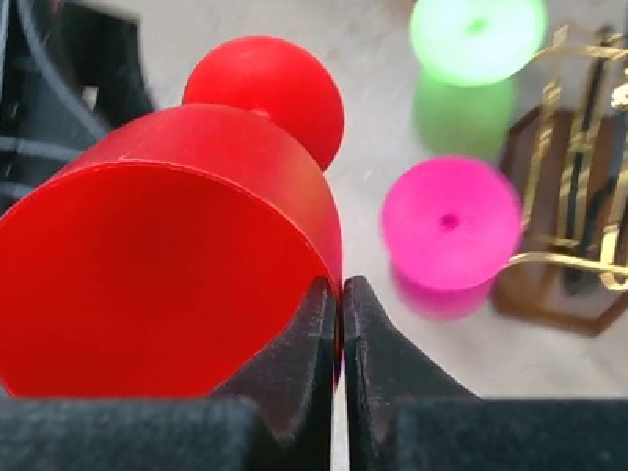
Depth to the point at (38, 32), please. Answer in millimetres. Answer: 293 mm
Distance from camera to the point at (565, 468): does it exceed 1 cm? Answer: yes
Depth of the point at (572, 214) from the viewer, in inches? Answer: 21.8 in
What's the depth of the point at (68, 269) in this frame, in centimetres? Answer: 16.1 cm
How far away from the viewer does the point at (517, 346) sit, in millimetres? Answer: 564 mm
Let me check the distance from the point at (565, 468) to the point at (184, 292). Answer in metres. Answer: 0.153 m
